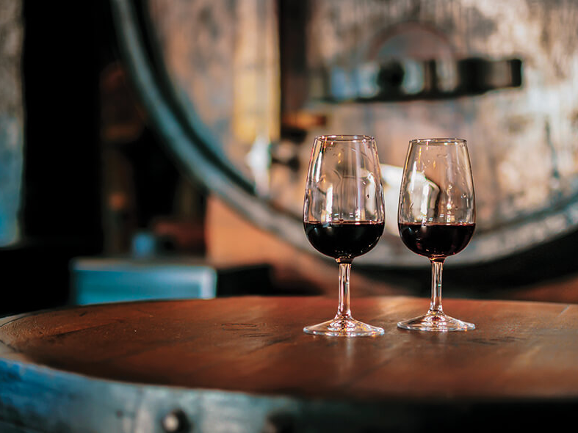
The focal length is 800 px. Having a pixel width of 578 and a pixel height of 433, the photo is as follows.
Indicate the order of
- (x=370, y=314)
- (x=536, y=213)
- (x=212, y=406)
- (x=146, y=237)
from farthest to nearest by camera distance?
(x=146, y=237), (x=536, y=213), (x=370, y=314), (x=212, y=406)

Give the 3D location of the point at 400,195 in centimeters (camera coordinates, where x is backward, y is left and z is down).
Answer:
(-90, -12, -2)

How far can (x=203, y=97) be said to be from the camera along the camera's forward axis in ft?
6.33

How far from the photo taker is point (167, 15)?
196 centimetres

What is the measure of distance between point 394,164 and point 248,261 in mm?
459

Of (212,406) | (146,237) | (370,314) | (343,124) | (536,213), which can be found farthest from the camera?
(146,237)

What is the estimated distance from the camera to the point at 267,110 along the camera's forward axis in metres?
1.83

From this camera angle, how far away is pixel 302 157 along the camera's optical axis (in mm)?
1809

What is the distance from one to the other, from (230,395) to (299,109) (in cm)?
132

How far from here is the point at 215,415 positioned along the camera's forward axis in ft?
1.77

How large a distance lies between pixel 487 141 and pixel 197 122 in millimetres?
696

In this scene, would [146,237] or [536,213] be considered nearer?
[536,213]

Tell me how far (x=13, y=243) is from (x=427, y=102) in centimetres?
121

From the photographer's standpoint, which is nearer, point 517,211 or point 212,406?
point 212,406

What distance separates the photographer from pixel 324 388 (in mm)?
552

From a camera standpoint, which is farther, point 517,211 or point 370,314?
point 517,211

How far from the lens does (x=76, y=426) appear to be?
596 millimetres

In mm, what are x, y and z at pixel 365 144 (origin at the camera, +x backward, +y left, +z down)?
(-834, -79, -74)

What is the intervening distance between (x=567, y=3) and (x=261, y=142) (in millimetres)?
705

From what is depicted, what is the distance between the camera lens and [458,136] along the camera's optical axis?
1628mm

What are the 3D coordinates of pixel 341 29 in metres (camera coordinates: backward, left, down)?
(-1.76, -0.11, -0.41)

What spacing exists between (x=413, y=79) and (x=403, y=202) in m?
0.83

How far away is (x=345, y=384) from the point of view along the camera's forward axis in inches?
22.2
